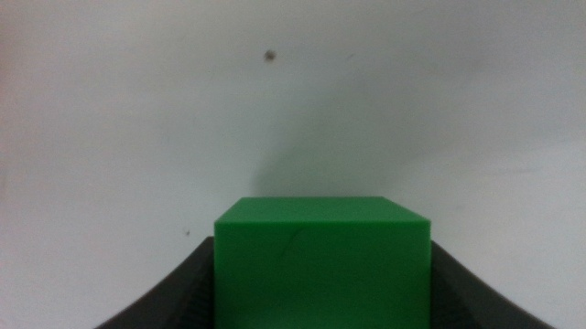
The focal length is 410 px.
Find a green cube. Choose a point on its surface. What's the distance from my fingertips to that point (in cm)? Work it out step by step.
Where the fingertips would meet: pixel (316, 273), depth: about 11.9 cm
Green cube: pixel (322, 268), depth: about 9.8 cm
Ahead = object depth - fingertip depth = 9.8 - 11.9 = -2.1 cm
Right of the fingertips: about 0.0 cm
Down from the fingertips: about -0.7 cm
Straight-line distance = sqrt(ahead^2 + right^2 + down^2) = sqrt((-2.1)^2 + 0.0^2 + (-0.7)^2) = 2.2 cm
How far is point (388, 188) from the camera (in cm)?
16.3
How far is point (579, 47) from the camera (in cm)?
16.2
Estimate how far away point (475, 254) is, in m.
0.164
